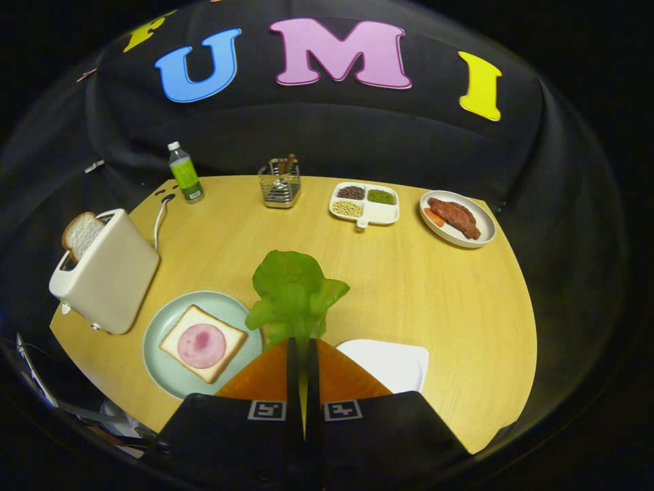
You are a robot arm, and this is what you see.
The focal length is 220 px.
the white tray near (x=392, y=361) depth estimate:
253 mm
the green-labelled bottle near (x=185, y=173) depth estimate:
497 mm
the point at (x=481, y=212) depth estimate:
487 mm
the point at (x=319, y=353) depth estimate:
119 mm
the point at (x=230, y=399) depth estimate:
60 mm
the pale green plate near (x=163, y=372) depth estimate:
207 mm
